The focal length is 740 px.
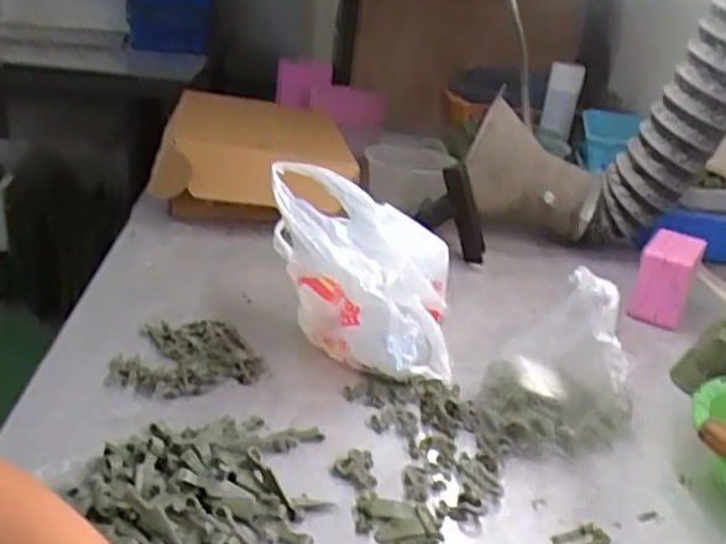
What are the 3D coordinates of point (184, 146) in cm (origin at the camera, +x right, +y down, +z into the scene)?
(-24.8, -17.5, 103.1)

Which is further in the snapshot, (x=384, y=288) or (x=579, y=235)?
(x=579, y=235)

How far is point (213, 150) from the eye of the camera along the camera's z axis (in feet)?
3.32

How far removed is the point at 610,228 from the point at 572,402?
0.47m

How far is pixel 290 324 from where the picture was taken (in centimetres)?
80.3

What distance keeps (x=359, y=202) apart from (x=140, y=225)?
439 mm

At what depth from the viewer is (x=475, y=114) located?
1.45 m

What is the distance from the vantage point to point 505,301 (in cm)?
92.4

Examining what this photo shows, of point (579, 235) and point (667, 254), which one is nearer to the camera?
point (667, 254)

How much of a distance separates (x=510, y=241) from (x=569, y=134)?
1.339 ft

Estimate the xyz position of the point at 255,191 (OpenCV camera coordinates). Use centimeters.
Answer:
(-14.3, -10.7, 98.1)

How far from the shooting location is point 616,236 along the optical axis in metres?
1.07

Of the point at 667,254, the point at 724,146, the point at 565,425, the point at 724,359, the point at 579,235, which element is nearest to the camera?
the point at 565,425

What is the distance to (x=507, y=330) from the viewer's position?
87.5 centimetres

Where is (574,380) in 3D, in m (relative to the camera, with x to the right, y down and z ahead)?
(0.185, 0.095, 0.649)

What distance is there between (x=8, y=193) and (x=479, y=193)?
177.2 centimetres

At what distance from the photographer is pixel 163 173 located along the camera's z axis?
3.493 feet

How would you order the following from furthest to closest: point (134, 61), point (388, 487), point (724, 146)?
point (134, 61)
point (724, 146)
point (388, 487)

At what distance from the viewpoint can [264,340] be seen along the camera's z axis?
2.559 feet

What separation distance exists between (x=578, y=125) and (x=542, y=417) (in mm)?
886

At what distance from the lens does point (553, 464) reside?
61.9cm

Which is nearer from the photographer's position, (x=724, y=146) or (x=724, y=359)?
(x=724, y=359)

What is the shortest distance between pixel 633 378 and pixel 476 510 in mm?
271
